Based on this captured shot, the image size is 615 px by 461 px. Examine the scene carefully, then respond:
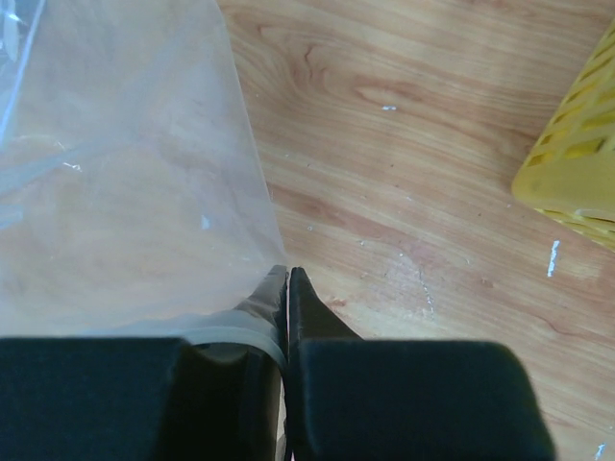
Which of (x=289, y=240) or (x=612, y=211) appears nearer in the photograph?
(x=612, y=211)

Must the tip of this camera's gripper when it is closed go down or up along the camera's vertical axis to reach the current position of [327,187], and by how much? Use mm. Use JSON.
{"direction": "up", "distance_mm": 49}

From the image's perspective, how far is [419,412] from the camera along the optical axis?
1.17 inches

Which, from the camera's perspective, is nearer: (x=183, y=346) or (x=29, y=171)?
(x=183, y=346)

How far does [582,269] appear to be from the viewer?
0.26m

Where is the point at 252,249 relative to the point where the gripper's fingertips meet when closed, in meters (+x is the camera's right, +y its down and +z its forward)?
(-0.033, -0.004, 0.134)

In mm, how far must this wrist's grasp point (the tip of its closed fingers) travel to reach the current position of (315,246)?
130

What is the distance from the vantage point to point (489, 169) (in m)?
0.26

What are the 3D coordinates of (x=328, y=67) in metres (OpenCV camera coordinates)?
(0.017, -0.115, 0.268)

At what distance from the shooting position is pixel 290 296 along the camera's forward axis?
11.2 centimetres

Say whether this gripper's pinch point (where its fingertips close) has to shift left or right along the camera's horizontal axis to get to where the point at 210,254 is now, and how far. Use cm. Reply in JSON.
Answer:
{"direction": "left", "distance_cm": 6.5}

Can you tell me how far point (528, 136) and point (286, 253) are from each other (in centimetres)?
18.9

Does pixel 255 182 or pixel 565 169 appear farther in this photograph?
pixel 255 182

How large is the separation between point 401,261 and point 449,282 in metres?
0.04

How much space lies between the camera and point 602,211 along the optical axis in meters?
0.15

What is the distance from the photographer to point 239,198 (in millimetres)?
281

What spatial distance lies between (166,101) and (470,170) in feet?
0.75

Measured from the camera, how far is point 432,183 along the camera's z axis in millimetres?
266

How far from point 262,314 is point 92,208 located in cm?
25.8

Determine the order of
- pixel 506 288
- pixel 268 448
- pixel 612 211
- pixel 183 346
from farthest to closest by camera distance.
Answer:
pixel 506 288 > pixel 612 211 > pixel 268 448 > pixel 183 346

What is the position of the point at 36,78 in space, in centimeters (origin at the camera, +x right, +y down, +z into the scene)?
(-21.3, -11.9, 29.3)

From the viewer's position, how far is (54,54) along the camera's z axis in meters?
0.29

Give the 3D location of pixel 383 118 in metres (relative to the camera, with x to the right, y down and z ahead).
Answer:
(0.056, -0.078, 0.266)

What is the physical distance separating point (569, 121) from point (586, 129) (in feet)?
0.10

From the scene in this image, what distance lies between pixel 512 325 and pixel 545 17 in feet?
0.70

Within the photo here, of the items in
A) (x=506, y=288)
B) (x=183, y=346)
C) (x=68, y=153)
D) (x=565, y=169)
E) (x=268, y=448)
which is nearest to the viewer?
(x=183, y=346)

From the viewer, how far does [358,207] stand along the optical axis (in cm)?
27.2
